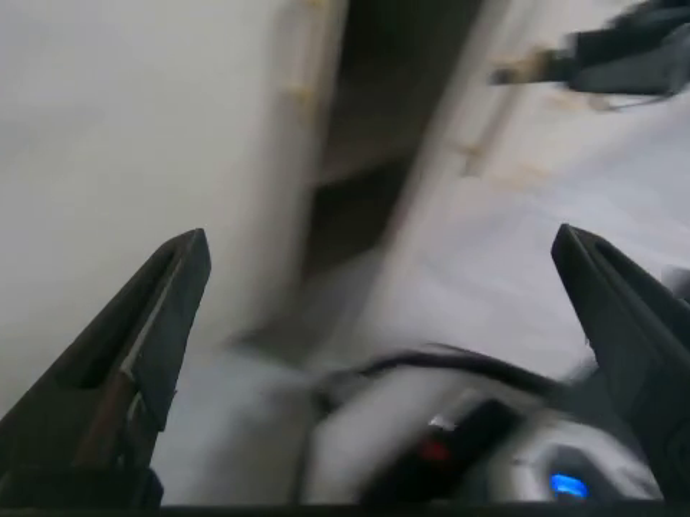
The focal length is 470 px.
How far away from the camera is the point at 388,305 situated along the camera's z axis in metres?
1.011

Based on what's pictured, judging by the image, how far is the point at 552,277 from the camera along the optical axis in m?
1.153

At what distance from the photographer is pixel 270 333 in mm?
905

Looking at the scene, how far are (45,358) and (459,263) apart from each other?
0.847 m

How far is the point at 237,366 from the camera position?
0.858 metres

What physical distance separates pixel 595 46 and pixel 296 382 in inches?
27.69

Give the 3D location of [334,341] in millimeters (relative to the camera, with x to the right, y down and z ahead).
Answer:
(-21, 164, 937)

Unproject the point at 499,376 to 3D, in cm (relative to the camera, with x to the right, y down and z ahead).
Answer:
(23.6, 18.1, 71.4)

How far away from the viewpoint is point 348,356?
931 mm

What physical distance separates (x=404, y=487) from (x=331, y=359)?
0.352 metres

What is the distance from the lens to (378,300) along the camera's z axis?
3.308 feet

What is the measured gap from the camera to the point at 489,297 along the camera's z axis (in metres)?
1.086

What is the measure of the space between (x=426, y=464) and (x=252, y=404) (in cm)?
34.8

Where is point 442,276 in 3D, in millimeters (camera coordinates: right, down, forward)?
(223, 41, 1084)

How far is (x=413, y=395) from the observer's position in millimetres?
668

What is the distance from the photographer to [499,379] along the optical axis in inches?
28.04
